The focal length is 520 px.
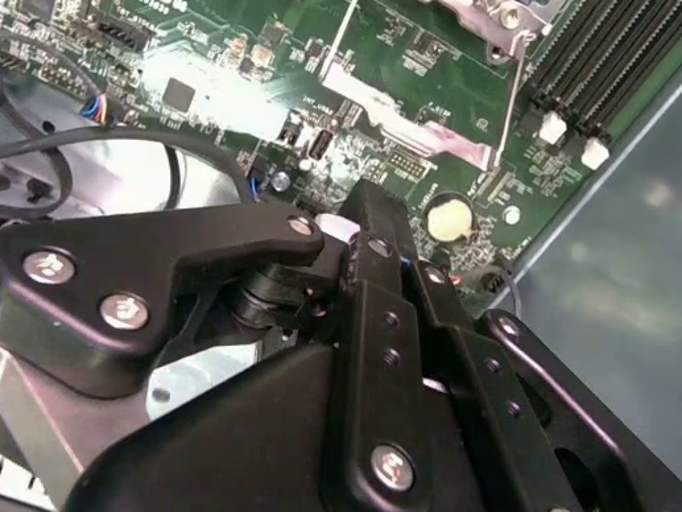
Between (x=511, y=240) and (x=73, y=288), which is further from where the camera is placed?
(x=511, y=240)

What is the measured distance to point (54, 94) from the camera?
0.219m

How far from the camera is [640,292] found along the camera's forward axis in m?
0.172

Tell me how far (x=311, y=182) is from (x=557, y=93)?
10.4 cm

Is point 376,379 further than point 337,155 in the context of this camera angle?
No

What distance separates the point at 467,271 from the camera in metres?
0.246

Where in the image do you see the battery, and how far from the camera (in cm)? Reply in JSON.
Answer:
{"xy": [447, 218], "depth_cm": 22.5}

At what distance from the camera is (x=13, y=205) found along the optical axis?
0.775ft

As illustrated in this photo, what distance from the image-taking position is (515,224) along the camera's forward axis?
23.3cm

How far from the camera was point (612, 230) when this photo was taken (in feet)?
0.643

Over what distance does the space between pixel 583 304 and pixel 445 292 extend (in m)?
0.092

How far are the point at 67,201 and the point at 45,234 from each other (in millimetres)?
193

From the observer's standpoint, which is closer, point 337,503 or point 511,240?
point 337,503

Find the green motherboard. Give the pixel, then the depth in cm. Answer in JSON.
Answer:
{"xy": [235, 75], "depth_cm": 20.2}

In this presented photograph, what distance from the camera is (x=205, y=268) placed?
9.3 cm

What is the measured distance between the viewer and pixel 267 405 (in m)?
0.074

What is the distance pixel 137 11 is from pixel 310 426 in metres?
0.179

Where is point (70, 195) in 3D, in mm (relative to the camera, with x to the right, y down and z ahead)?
(-129, -29, 246)

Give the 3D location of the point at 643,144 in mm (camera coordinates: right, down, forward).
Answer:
(117, -43, 201)
